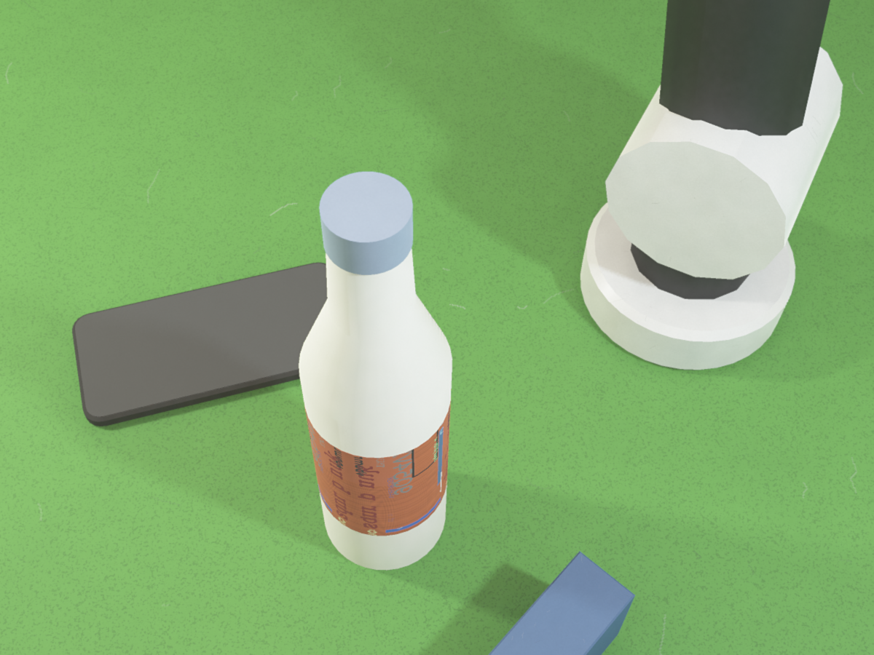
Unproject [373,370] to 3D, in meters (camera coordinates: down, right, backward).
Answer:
(0.016, -0.023, -0.397)

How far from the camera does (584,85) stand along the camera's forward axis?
28.27 inches

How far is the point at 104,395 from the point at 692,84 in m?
0.33

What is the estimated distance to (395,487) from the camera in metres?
0.46

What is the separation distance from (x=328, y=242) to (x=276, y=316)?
0.25 meters

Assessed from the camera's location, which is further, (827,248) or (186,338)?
(827,248)

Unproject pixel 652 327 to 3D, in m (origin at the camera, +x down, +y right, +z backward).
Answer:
(0.000, 0.112, -0.570)

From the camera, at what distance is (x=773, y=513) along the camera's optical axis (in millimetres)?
547

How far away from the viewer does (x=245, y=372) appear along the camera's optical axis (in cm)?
58.0

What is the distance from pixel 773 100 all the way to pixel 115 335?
355mm

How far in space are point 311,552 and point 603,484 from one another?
0.491 ft

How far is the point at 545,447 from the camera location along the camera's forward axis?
0.57 meters

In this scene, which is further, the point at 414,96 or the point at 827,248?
the point at 414,96

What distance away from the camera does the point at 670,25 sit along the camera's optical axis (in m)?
0.47

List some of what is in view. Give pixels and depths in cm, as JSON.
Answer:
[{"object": "phone", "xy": [196, 344], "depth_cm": 59.0}]

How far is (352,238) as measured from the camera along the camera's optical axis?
0.35m

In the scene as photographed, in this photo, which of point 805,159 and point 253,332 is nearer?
point 805,159

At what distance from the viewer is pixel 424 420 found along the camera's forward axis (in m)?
0.42
